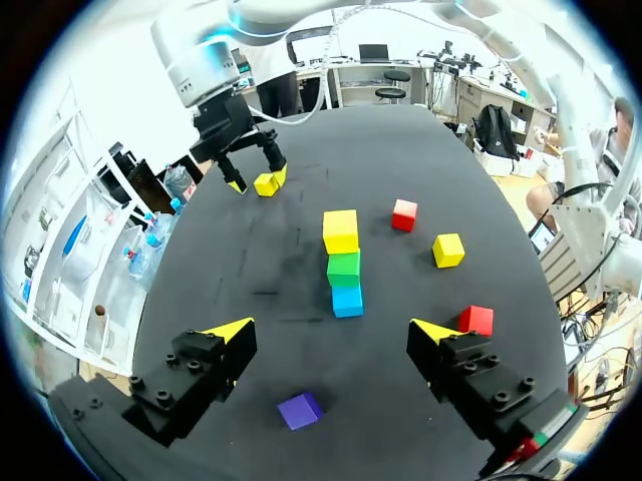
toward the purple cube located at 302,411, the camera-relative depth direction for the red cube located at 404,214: closer
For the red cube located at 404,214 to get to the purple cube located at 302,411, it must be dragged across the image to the left.
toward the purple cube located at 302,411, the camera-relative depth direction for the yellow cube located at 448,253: closer
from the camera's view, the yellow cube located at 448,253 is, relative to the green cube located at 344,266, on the right.
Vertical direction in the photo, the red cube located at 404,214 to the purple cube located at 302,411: down.
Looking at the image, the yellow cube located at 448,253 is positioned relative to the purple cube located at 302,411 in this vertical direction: up.
